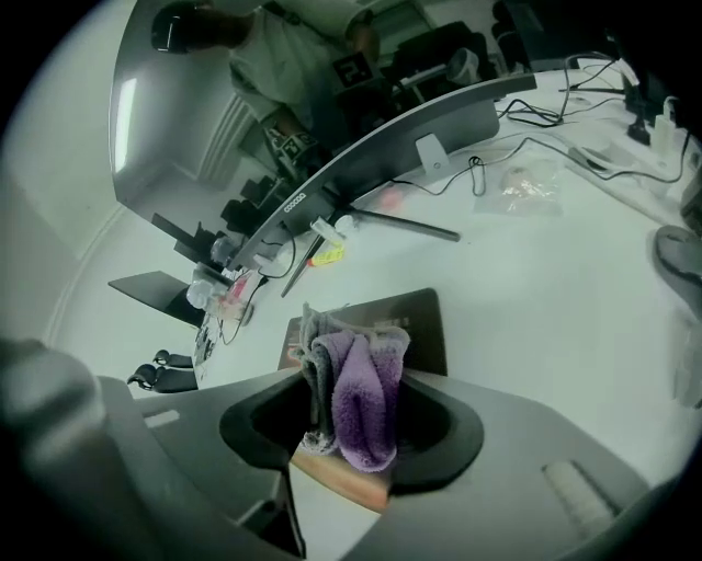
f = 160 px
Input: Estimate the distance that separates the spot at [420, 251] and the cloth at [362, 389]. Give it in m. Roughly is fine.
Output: 0.15
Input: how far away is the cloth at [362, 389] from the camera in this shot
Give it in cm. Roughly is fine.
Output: 7
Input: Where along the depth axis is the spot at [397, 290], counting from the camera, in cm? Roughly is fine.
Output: 17
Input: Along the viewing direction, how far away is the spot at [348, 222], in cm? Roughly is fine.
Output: 26
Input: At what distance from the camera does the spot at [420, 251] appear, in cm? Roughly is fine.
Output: 18
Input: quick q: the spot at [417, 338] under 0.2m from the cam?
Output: yep
